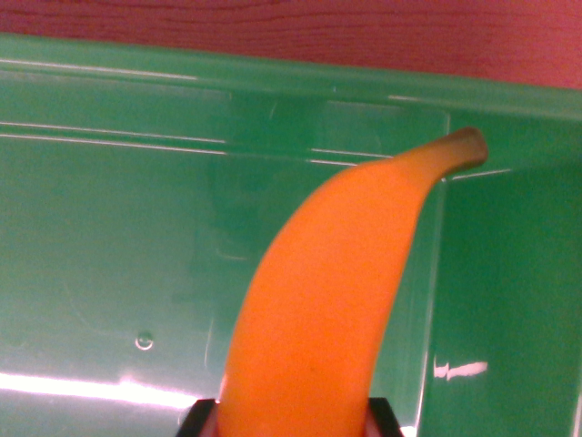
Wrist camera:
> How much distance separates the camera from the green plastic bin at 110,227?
About 12.7 in
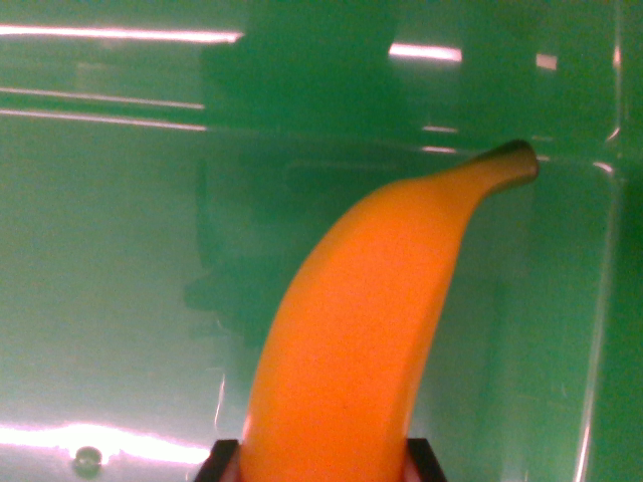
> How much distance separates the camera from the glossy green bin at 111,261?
About 7.9 in
